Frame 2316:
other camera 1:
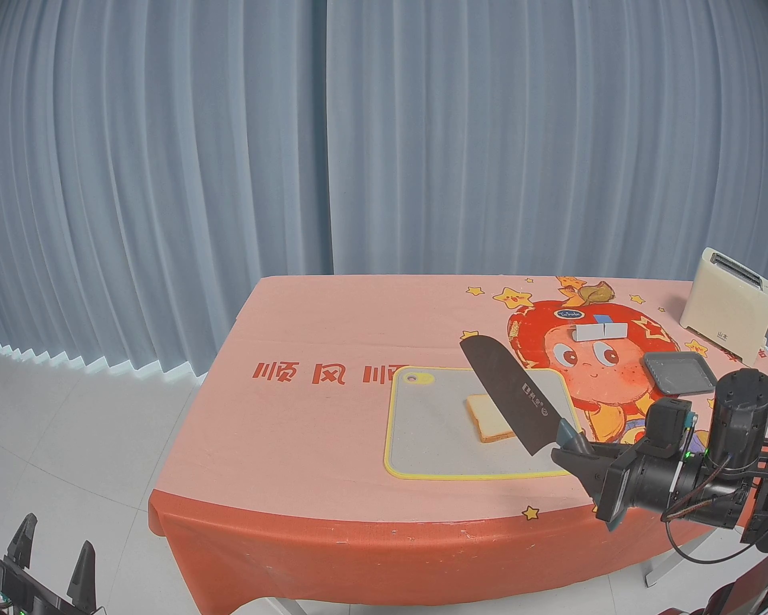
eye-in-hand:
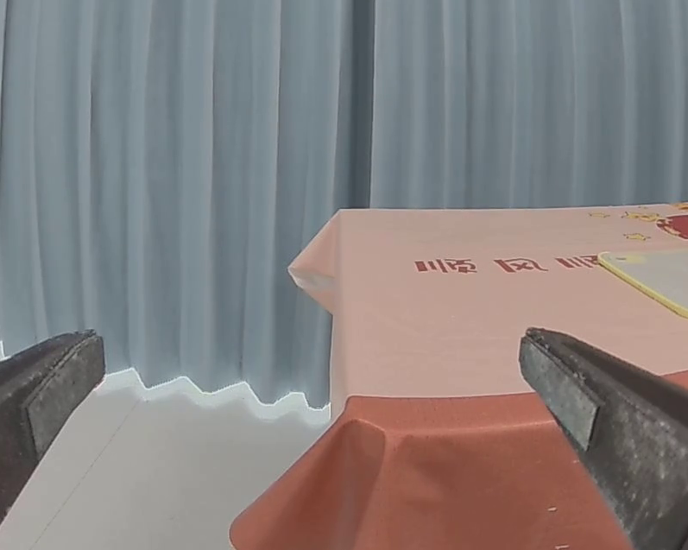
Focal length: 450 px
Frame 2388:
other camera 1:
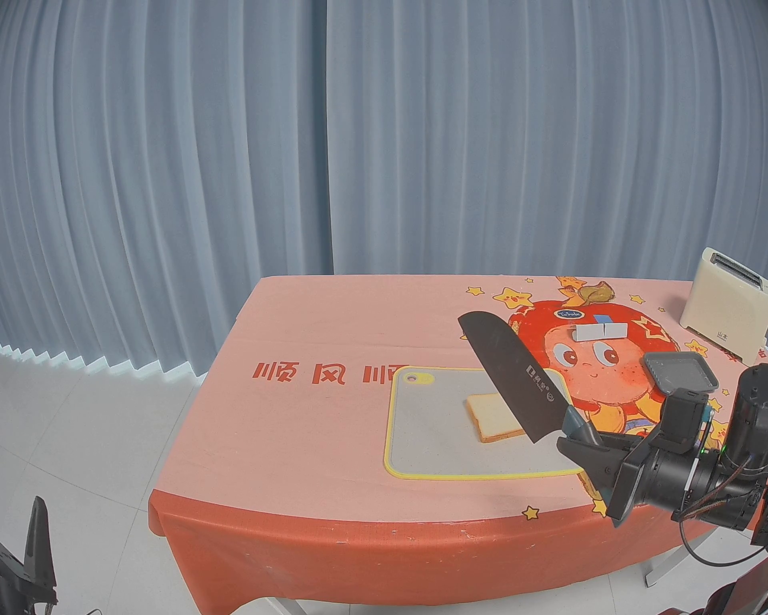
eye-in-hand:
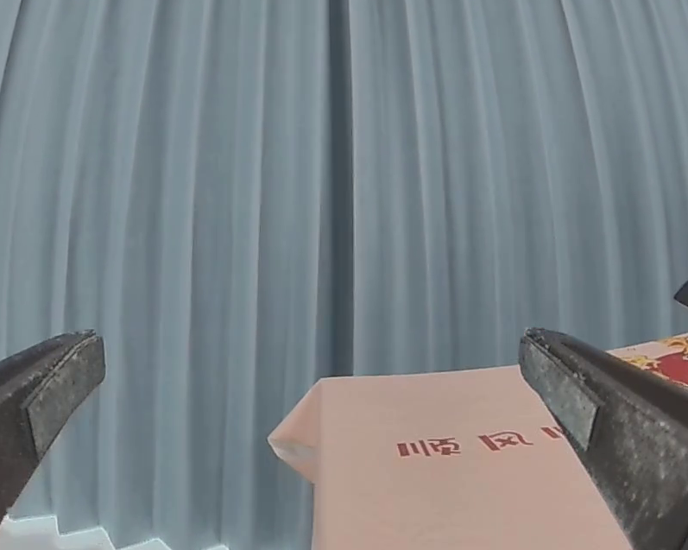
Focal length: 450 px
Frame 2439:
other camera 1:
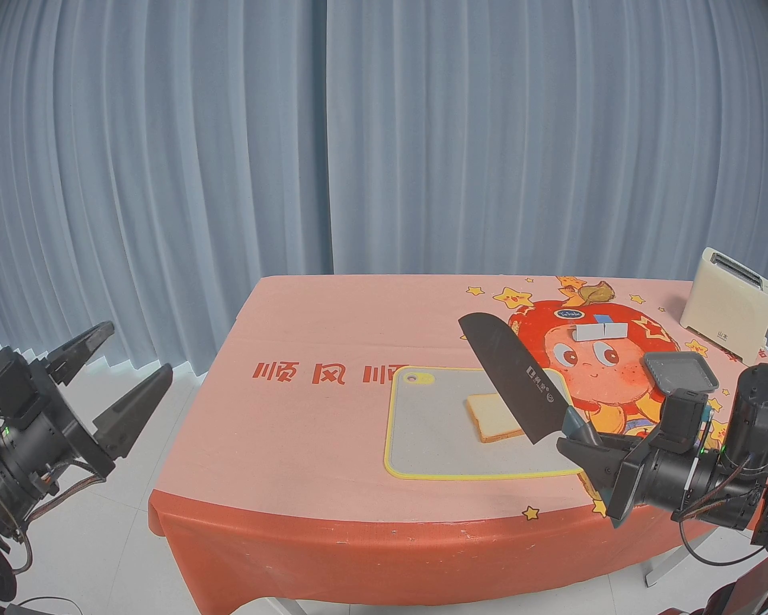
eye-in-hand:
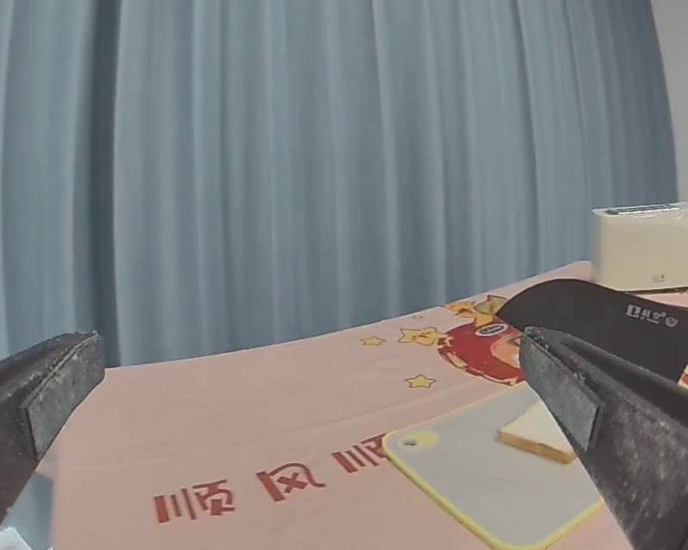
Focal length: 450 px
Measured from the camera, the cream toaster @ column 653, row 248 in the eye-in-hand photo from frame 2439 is 0.80 m away.
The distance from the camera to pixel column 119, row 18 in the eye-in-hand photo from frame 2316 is 1.12 m.
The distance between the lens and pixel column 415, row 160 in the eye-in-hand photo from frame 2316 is 1.27 m.
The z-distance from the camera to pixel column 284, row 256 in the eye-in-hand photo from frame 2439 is 1.27 m.
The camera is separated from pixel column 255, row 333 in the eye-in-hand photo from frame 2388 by 1.28 m.
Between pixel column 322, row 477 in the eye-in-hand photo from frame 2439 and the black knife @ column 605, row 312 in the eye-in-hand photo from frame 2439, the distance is 0.28 m.
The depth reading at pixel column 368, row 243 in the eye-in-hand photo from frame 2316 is 0.58 m.
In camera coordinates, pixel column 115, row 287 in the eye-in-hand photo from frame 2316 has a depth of 1.42 m.
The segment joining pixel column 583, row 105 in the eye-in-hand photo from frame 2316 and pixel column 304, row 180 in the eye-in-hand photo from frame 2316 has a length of 0.87 m.
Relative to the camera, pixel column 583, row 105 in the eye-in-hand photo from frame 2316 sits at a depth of 1.22 m.
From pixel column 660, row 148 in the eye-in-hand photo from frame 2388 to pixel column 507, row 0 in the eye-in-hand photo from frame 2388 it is 0.76 m.
